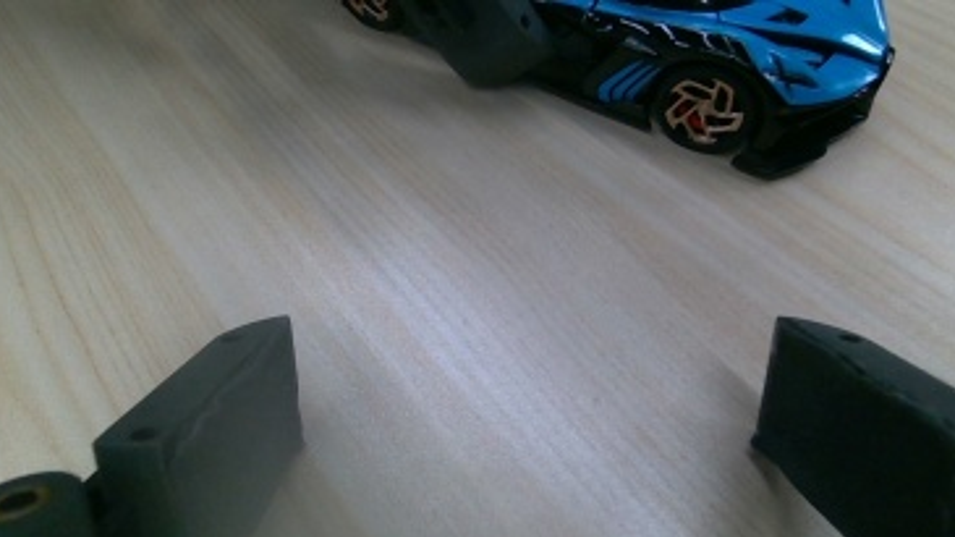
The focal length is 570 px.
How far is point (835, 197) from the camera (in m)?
0.13
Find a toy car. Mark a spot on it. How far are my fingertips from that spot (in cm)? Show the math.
Where the fingertips would meet: at (522, 347), depth ≈ 11.2 cm
Toy car: at (754, 74), depth ≈ 11.9 cm
Forward = object depth − fingertip depth = 11.9 − 11.2 = 0.7 cm
Right of the fingertips ≈ 5.0 cm
Down from the fingertips ≈ -5.7 cm
Straight-line distance = √(forward² + right² + down²) = √(0.7² + 5.0² + (-5.7)²) = 7.6 cm
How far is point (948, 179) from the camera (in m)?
0.13
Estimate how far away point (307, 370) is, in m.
0.11
